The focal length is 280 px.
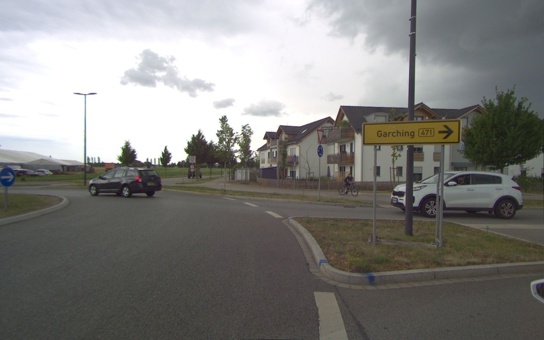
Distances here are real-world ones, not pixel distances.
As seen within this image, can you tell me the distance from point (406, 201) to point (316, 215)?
3768mm

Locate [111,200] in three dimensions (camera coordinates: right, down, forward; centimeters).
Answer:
(-708, 118, 1218)

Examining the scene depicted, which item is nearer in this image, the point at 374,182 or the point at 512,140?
the point at 512,140

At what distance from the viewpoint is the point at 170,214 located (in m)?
8.65

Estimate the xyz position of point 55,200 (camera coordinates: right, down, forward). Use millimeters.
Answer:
(-8614, 1076, 11018)

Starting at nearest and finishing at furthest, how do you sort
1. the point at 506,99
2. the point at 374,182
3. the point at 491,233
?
the point at 491,233
the point at 506,99
the point at 374,182

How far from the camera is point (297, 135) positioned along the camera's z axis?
44329mm

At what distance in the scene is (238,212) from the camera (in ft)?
30.8

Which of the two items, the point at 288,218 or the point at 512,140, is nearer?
the point at 288,218

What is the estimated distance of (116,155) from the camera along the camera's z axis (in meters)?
43.0

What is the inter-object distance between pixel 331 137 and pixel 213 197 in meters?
26.0

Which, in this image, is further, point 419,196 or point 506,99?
point 506,99

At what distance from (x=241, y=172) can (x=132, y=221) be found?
3143cm

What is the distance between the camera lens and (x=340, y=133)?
33.9 metres

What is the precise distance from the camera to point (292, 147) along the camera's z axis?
151ft

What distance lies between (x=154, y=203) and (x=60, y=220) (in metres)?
4.14

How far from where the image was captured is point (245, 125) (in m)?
35.4

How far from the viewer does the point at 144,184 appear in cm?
1417

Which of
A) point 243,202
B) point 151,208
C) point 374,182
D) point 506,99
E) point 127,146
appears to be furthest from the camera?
point 127,146

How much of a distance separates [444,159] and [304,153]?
18.9 meters

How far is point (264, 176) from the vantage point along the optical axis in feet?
122

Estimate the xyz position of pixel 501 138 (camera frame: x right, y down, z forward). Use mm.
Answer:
(13726, -1912, 16843)

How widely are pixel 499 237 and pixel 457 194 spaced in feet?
12.9
